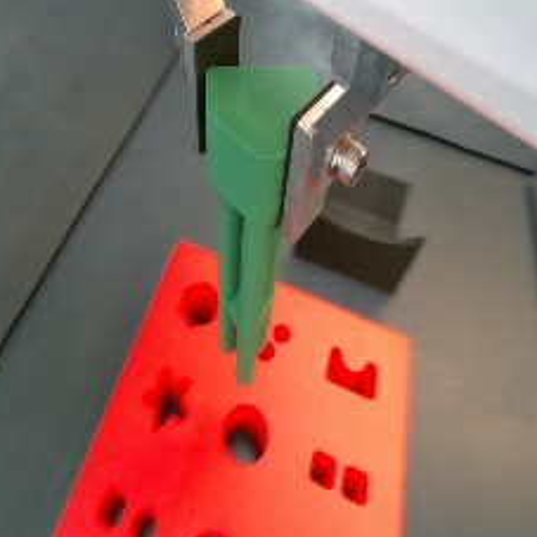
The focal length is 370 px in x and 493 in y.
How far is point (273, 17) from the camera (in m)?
0.550
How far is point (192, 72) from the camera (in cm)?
13.1
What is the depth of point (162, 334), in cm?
32.3
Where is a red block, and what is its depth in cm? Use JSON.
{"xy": [322, 417], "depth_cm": 29.8}
